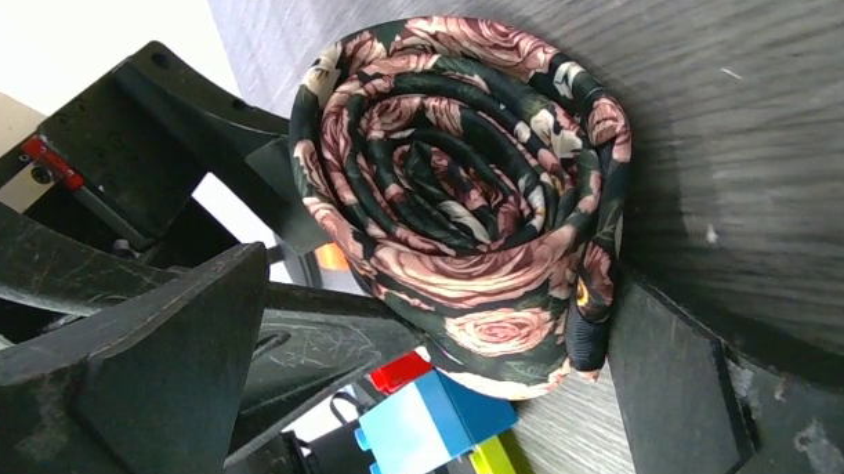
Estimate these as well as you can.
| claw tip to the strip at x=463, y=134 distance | 3.4 cm |
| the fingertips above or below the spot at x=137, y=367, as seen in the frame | above |
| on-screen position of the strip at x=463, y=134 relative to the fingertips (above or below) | above |
